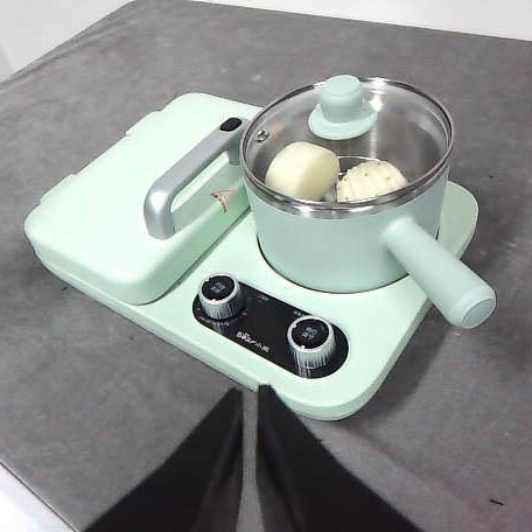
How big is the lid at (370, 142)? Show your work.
Real span ~ 15.3 cm
Opposite edges: (242, 157), (452, 133)
Span in pixels = sqrt((452 - 242)**2 + (157 - 133)**2) = 211 px
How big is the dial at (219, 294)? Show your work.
Real span ~ 3.8 cm
Opposite edges: (212, 274), (229, 318)
Span in pixels = sqrt((229 - 212)**2 + (318 - 274)**2) = 47 px
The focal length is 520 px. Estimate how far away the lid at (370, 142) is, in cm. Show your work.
Distance from the camera = focal length * real span / span in pixels = 520 * 15.3 / 211 = 37.7 cm
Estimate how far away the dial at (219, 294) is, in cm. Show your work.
Distance from the camera = focal length * real span / span in pixels = 520 * 3.8 / 47 = 42.0 cm
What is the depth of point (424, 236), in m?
0.352
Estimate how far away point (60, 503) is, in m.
0.395
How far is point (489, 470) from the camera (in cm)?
36.1
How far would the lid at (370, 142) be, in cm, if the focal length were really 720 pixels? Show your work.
Distance from the camera = focal length * real span / span in pixels = 720 * 15.3 / 211 = 52.2 cm
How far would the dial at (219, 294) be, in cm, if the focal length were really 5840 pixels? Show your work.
Distance from the camera = focal length * real span / span in pixels = 5840 * 3.8 / 47 = 472.2 cm
